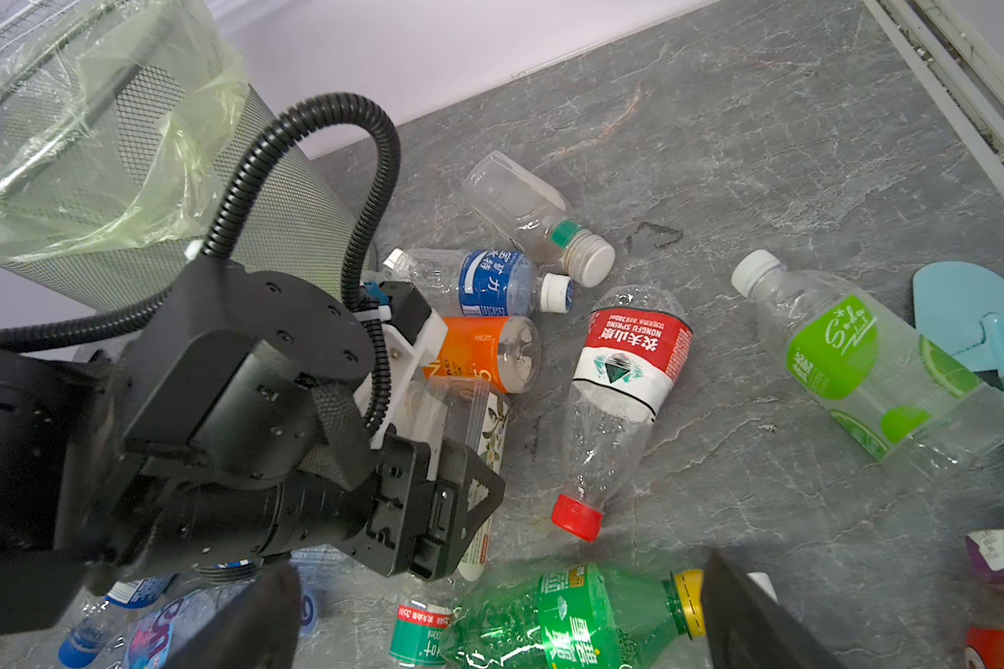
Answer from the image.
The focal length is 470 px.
the white-capped bottle at (514, 199) width (centimeters): 6
nearer item, the pale blue trowel at (979, 316) vs the white-capped bottle at (514, 199): pale blue trowel
